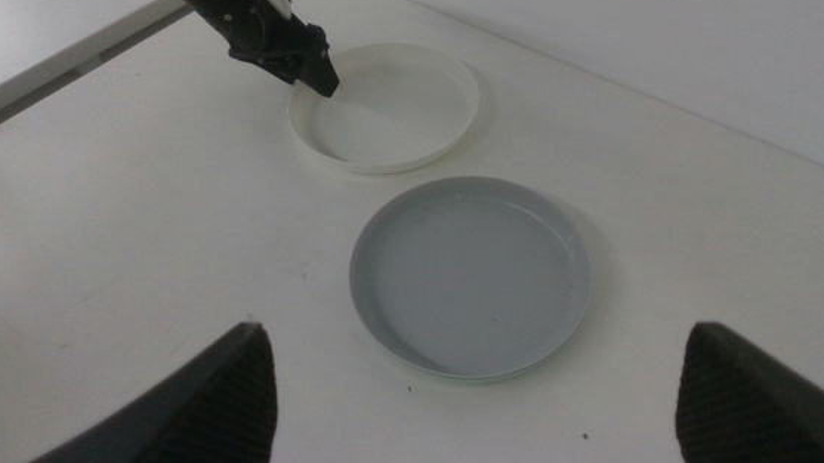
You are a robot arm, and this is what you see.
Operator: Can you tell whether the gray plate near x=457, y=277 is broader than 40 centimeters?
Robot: No
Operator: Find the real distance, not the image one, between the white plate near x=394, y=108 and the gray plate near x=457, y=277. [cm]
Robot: 22.1 centimeters
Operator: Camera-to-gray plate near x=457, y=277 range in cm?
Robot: 52.5 centimeters
